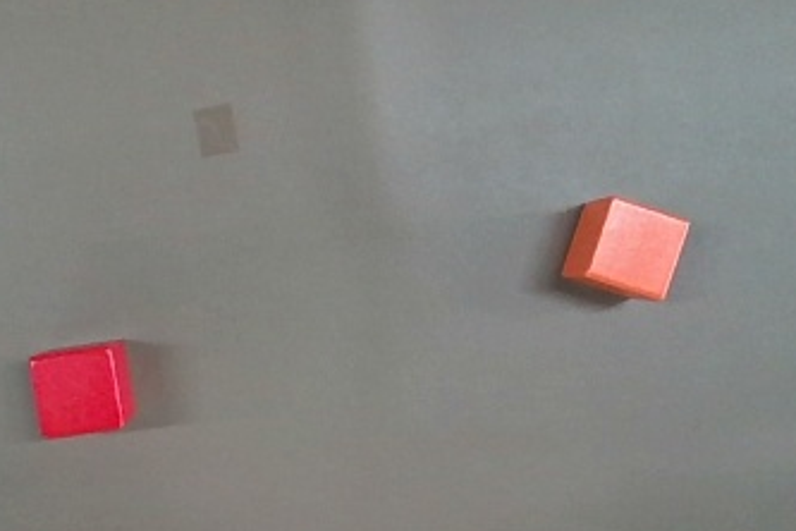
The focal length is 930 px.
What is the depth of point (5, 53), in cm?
57.3
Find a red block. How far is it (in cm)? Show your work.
Pixel: (84, 393)
Opposite edges: (36, 397), (131, 382)
Span in the image = √((131 − 36)² + (397 − 382)²) = 96 px
True span ≈ 5.6 cm
Depth = focal length × true span / span in the image = 930 × 5.6 / 96 = 54.2 cm
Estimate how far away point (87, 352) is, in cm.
54.2
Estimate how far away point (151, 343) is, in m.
0.589
